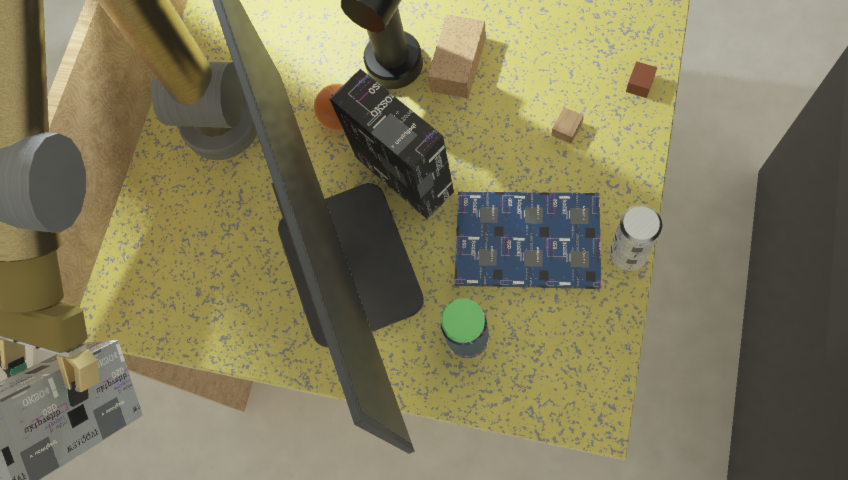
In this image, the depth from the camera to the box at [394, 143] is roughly 40.7 in.
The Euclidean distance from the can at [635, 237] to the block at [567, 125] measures 9.9 in.
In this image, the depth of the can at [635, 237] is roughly 40.2 in.
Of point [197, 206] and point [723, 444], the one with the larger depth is point [723, 444].
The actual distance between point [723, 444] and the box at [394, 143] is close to 48.8 in.
